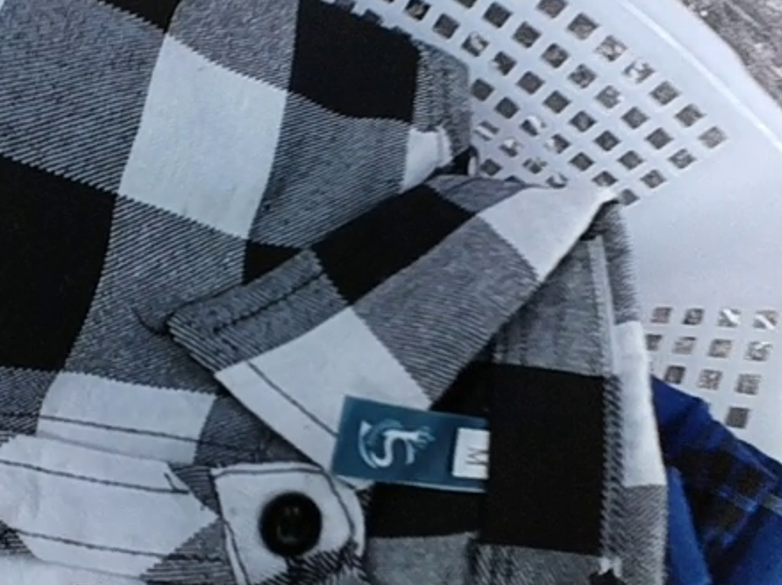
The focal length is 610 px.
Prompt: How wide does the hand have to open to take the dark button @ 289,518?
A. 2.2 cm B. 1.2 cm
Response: B

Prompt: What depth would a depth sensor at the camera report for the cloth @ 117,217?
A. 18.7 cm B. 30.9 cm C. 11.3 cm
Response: C

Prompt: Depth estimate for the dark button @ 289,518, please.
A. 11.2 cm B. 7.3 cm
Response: A

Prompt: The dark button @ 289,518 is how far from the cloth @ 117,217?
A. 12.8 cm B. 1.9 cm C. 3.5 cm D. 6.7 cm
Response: D

